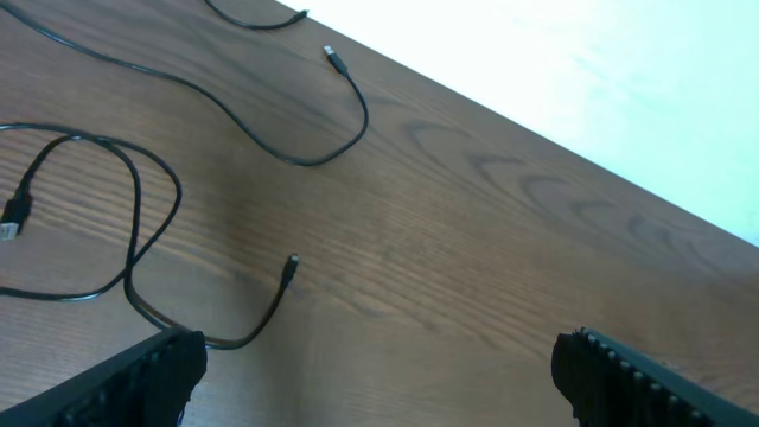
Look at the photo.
The side-to-side move that centers the gripper on the black plug seen at (17, 211) is 31.0cm left.
Only counting the approach direction, the black plug seen at (17, 211) is forward of the fingertip plane by 22.0cm.
